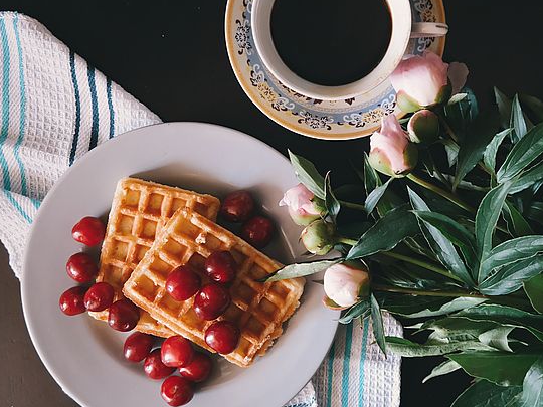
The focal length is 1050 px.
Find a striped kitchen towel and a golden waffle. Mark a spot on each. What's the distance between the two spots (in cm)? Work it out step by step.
Striped kitchen towel: at (61, 124), depth ≈ 73.5 cm
Golden waffle: at (244, 288), depth ≈ 70.3 cm
Gap across the image ≈ 17.4 cm
Depth gap = 73.5 - 70.3 = 3.2 cm
Straight-line distance = sqrt(gap across the image^2 + depth gap^2) = sqrt(17.4^2 + 3.2^2) = 17.7 cm
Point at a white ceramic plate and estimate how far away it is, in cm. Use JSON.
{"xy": [104, 346], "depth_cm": 71.5}
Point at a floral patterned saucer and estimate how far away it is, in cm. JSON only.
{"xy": [296, 103], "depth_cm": 69.5}
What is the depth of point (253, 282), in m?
0.700
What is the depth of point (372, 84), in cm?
67.4
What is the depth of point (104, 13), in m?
0.727
